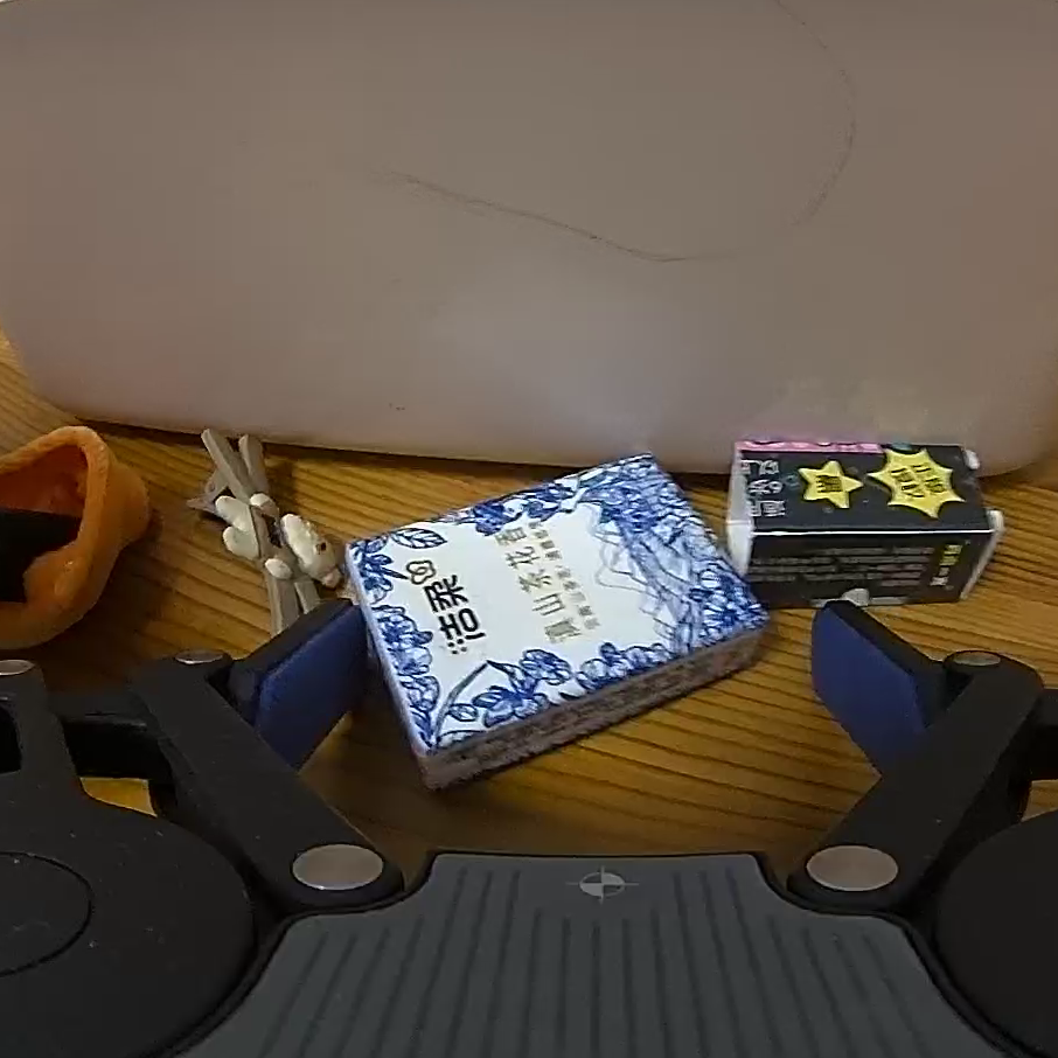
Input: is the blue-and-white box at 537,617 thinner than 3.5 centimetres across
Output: No
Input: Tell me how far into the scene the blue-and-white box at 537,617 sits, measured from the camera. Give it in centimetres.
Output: Roughly 14.1 centimetres from the viewpoint.
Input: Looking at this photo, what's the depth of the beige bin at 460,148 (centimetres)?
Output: The beige bin at 460,148 sits about 13.1 centimetres away.
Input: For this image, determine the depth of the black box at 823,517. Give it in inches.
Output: Approximately 6.2 inches.
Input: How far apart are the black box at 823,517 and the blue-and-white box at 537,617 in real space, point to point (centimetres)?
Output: Estimated: 5.6 centimetres.
